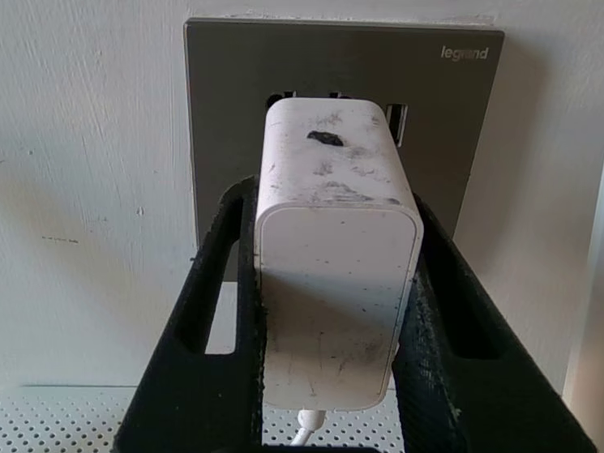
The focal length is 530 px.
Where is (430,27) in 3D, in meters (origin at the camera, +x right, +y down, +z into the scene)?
(0.035, -0.055, 0.148)

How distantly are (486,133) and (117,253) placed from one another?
0.13 m

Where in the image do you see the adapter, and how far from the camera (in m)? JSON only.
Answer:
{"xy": [335, 261], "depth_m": 0.097}

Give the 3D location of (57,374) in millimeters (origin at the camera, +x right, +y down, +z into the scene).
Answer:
(-104, 63, 219)

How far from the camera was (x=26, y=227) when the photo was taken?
0.594ft

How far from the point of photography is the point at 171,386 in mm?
75

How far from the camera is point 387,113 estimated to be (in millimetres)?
159

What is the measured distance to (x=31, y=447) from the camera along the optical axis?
19.7 cm

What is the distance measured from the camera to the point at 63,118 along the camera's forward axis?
0.16 m

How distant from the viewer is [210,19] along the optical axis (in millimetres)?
144

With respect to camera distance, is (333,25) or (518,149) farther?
(518,149)

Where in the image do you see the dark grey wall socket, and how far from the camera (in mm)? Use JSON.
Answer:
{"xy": [243, 67], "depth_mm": 148}

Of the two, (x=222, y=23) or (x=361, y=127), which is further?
(x=222, y=23)

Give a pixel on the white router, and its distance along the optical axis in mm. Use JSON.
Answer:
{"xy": [25, 432], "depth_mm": 202}

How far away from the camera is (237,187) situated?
12.7 centimetres

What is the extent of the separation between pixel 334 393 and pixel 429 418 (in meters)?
0.04

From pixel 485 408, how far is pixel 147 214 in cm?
13.7

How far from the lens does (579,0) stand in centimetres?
15.3

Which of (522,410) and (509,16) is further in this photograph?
(509,16)
